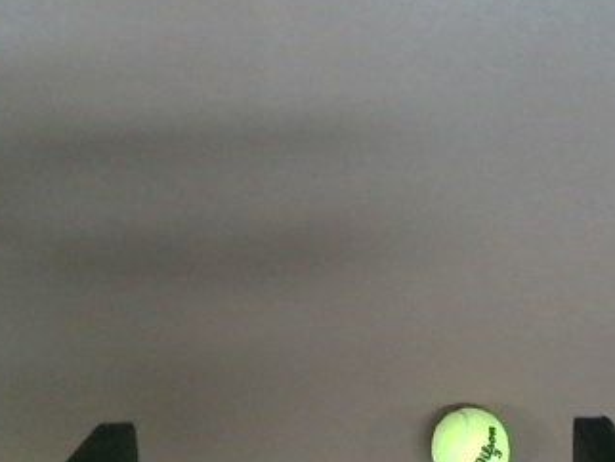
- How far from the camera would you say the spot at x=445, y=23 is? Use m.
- roughly 0.584 m
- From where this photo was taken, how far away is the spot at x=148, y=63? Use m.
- roughly 0.629 m
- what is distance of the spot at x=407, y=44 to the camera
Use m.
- roughly 0.593 m
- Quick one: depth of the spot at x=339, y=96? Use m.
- roughly 0.613 m
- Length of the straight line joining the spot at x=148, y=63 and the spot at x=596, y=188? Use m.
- roughly 0.393 m
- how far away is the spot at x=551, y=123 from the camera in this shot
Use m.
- roughly 0.594 m
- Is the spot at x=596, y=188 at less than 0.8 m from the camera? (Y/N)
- Y
